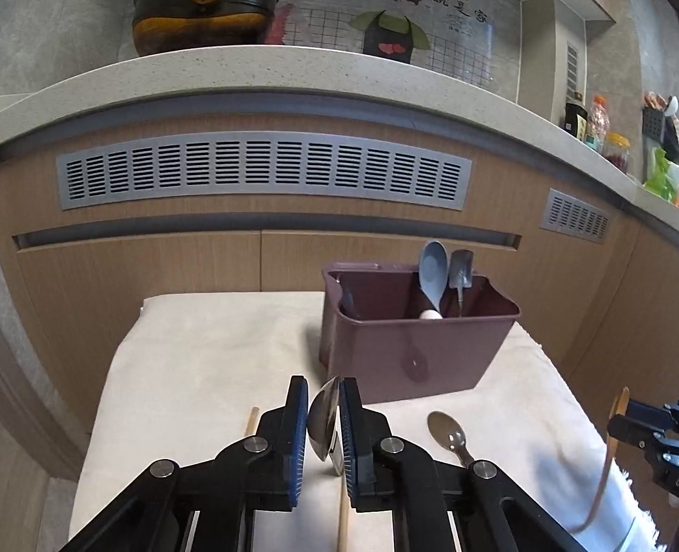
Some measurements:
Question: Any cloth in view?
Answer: yep

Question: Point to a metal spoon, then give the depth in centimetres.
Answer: (323,424), 11.0 cm

